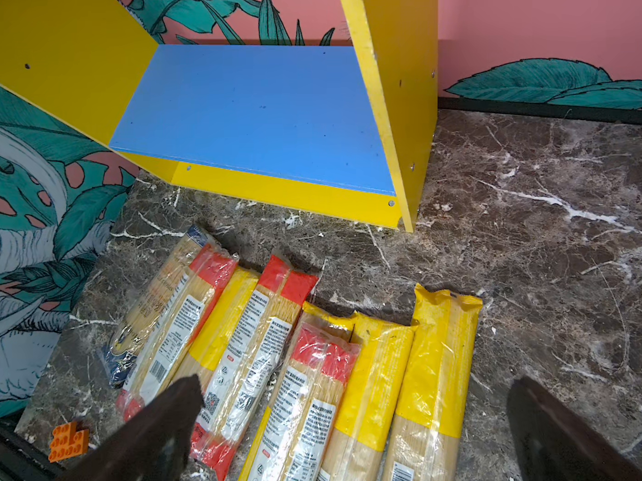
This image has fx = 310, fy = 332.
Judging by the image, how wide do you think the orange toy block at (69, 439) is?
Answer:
~0.057 metres
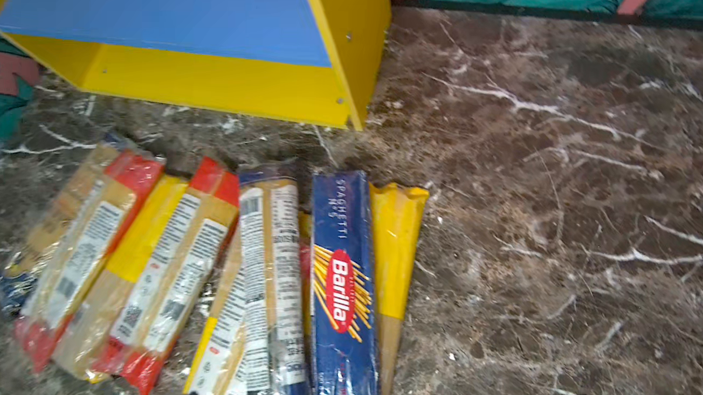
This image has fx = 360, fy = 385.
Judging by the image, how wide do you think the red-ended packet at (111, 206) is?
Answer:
~0.068 metres
